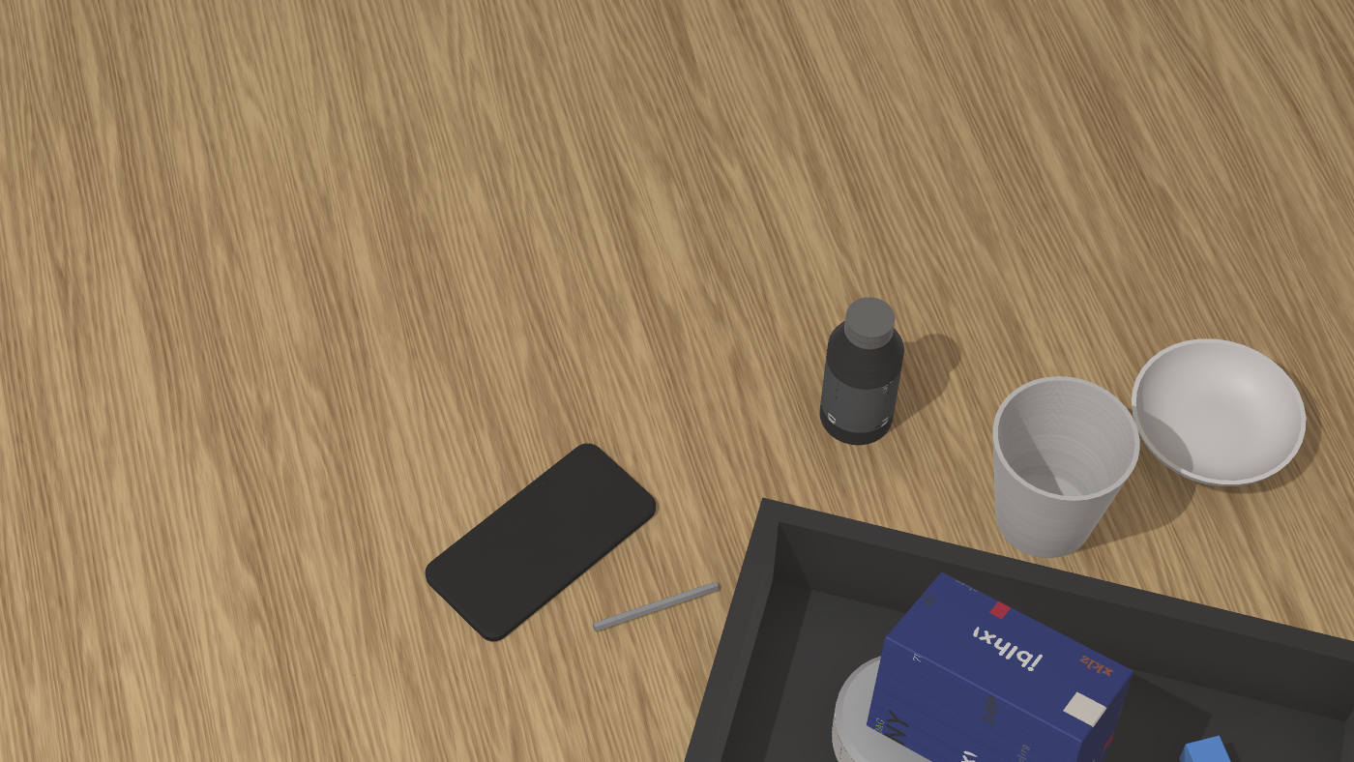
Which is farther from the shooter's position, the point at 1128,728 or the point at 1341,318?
the point at 1341,318

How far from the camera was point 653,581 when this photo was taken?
1470mm

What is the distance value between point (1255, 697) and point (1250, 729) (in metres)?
0.02

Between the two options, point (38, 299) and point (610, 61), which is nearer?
point (38, 299)

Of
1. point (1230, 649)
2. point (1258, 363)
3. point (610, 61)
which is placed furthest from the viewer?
point (610, 61)

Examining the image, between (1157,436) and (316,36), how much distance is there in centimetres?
66.1

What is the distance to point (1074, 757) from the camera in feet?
4.18

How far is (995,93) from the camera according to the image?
1.69 metres

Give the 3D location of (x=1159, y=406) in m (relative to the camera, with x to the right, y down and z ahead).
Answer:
(0.312, 0.017, 1.540)

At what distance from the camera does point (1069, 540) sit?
1.46m

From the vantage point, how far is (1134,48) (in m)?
1.72

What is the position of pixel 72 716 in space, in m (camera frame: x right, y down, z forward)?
(-0.359, 0.199, 1.413)

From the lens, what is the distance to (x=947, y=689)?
130.3 centimetres

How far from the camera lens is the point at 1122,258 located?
1.61 m

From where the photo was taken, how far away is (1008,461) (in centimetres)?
148.4

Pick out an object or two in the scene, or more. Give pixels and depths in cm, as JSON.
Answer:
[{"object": "phone", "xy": [540, 542], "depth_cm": 147.5}, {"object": "bowl", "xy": [1218, 412], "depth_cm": 154.1}]

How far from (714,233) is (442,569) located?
0.32 meters

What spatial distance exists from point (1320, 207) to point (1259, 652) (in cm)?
39.3
